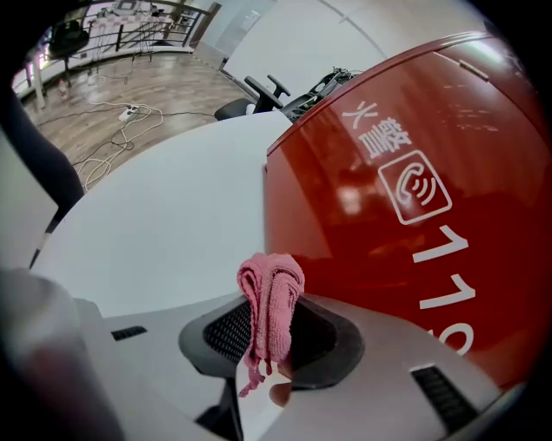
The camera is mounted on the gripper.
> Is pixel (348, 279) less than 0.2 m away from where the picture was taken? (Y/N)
Y
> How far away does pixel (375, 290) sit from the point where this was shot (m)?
0.07 m
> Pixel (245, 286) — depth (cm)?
8 cm
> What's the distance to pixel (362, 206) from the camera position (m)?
0.09 m
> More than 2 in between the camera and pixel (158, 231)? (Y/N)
Y
